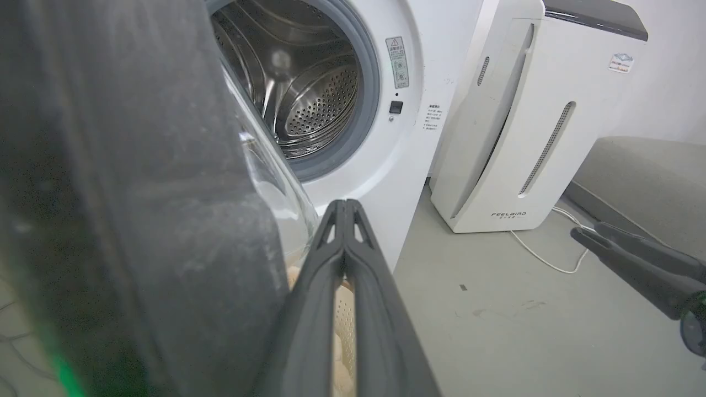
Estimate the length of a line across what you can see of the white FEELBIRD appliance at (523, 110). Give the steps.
Real size ≈ 41.5 cm
Edge pixels: (469, 87), (594, 142)
Size in pixels = √((594 − 469)² + (142 − 87)²) = 137 px
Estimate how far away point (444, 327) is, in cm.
66.0
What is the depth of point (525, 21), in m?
0.618
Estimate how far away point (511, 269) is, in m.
0.851
